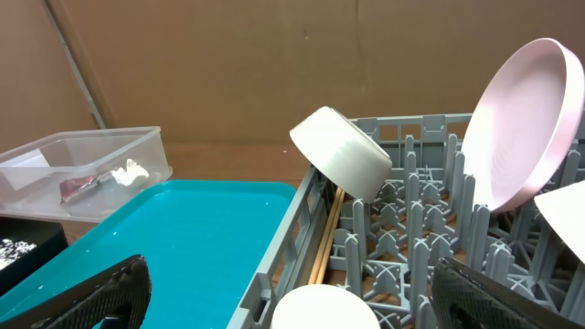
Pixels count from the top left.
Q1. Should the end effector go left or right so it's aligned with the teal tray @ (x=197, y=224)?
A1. Going by the photo, left.

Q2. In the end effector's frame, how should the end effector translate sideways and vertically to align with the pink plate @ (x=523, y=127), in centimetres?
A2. It's 24.2 centimetres right and 2.2 centimetres down in the gripper's frame.

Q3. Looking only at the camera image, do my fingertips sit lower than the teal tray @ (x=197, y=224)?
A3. Yes.

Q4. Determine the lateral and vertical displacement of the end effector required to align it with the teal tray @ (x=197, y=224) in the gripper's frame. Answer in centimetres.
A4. Aligning the claw with the teal tray @ (x=197, y=224) in the gripper's own frame takes 14.2 centimetres left and 20.1 centimetres down.

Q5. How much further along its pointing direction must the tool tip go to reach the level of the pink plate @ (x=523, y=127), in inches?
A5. Roughly 8.8 inches ahead of the tips.

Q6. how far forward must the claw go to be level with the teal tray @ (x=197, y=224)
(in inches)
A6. Around 11.8 inches forward.

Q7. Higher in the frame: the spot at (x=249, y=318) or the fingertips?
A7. The fingertips are higher in the frame.

